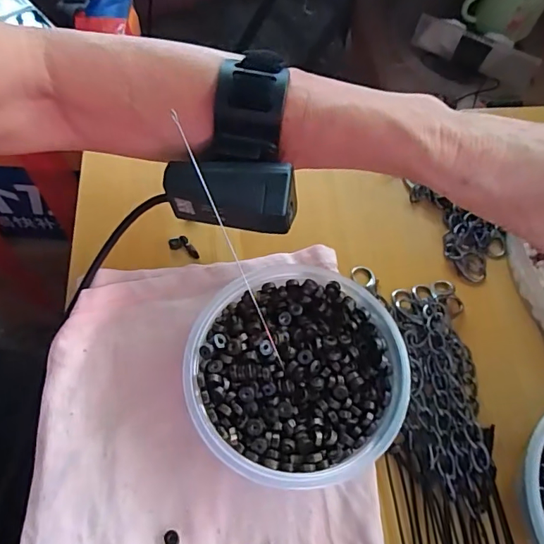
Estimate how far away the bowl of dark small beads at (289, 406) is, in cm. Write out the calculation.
Endpoints: (183, 377), (410, 377)
Physical size ≈ 12.3 cm
Size in the image = 410 - 183 = 227 px
Focal length ≈ 470 px
Distance from the camera = focal length × physical size / size in the image = 470 × 12.3 / 227 = 25.5 cm
